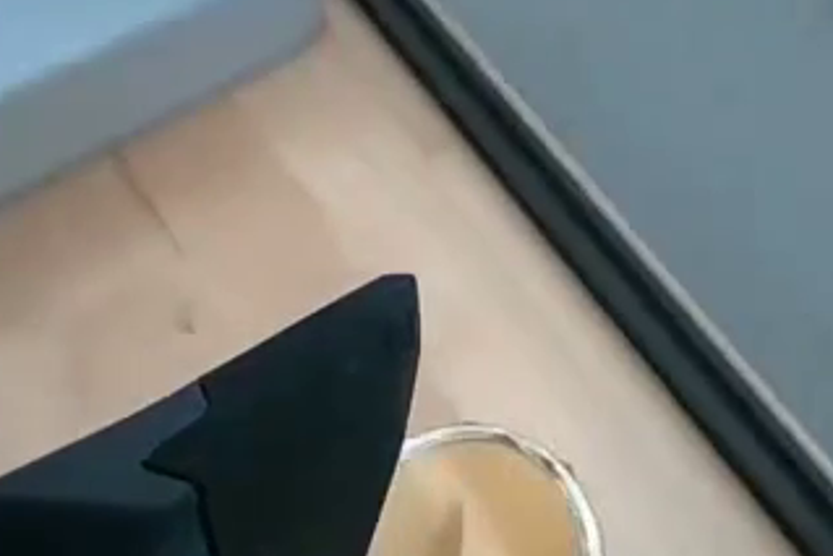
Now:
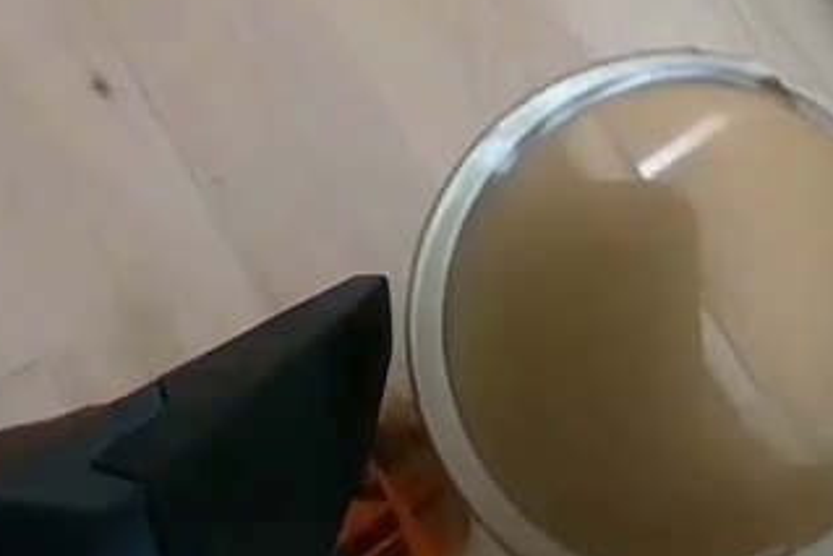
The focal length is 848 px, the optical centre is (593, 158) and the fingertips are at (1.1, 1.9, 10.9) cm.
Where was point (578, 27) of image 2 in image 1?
[453, 397]
